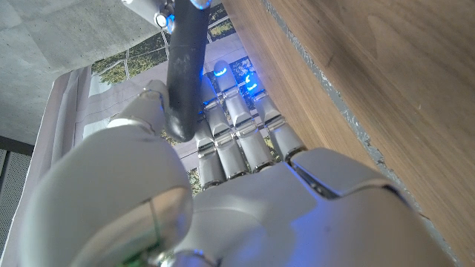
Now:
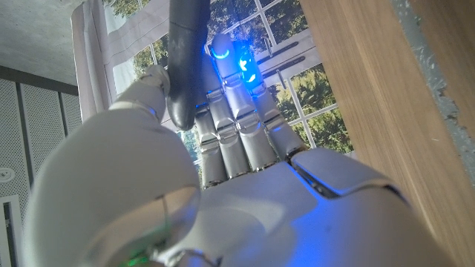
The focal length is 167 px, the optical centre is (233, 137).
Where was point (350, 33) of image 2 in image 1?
[299, 104]
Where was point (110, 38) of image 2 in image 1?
[90, 100]
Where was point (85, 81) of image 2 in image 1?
[48, 136]
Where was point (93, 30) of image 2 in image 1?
[74, 92]
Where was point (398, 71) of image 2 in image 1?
[336, 130]
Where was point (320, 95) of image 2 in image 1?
hidden
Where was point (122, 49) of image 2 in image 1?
[100, 110]
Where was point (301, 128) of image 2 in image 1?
hidden
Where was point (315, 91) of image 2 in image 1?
hidden
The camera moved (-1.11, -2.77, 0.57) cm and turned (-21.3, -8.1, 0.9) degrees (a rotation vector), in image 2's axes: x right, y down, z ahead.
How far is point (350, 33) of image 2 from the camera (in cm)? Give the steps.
Match in image 1: (299, 104)
Lens distortion: small, but non-square pixels can throw off triangulation
Depth by eye ~ 28.5 cm
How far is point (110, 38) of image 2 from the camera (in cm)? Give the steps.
Match in image 1: (90, 100)
Lens distortion: small, but non-square pixels can throw off triangulation
Depth by eye ~ 67.8 cm
